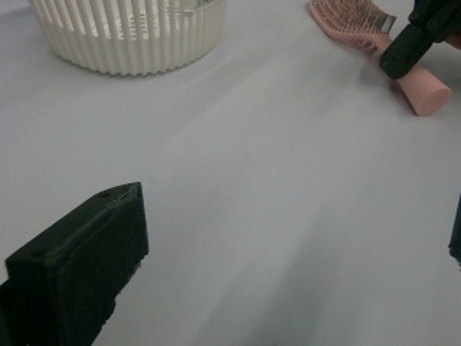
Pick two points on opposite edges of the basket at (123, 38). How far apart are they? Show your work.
Real span ≈ 12.7 cm
Opposite edges: (46, 37), (219, 37)
Span in the image = 219 − 46 = 173 px
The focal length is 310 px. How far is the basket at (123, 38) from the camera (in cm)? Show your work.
Distance from the camera = focal length × real span / span in the image = 310 × 12.7 / 173 = 22.8 cm
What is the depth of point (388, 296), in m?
0.162
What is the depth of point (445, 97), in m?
0.263
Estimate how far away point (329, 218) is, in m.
0.186
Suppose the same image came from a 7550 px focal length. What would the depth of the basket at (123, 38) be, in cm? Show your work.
Distance from the camera = focal length × real span / span in the image = 7550 × 12.7 / 173 = 554.2 cm
